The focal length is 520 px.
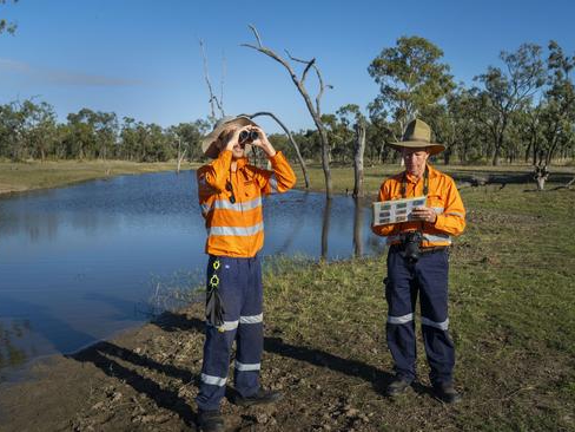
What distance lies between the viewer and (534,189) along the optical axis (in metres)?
23.3

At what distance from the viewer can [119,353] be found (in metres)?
6.13

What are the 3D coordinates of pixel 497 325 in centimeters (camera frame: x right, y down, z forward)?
(246, 127, 606)

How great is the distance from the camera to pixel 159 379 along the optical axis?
16.8 feet

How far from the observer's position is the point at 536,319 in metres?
6.22

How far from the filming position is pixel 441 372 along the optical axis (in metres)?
4.33

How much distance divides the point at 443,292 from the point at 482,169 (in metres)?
48.6

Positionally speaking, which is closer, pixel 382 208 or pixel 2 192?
pixel 382 208

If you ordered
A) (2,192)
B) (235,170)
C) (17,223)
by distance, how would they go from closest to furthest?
(235,170) → (17,223) → (2,192)

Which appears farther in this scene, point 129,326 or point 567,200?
point 567,200

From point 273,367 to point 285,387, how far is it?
0.47 meters

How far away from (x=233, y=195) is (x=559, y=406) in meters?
3.07

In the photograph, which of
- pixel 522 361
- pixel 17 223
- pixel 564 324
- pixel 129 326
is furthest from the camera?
pixel 17 223

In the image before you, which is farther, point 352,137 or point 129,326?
point 352,137

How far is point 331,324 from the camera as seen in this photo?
6.37 meters

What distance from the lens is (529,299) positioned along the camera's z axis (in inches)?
276

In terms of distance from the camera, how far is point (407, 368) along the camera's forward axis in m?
4.47

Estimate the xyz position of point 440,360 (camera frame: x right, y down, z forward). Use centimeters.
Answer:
(127, 120, 431)

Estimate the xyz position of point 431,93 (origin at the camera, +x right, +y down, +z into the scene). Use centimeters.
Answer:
(1490, -1258, 5371)

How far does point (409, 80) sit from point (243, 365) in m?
53.0

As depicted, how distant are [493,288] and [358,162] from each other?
1952 centimetres

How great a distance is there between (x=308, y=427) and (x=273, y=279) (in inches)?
192

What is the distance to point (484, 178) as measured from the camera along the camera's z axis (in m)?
19.1
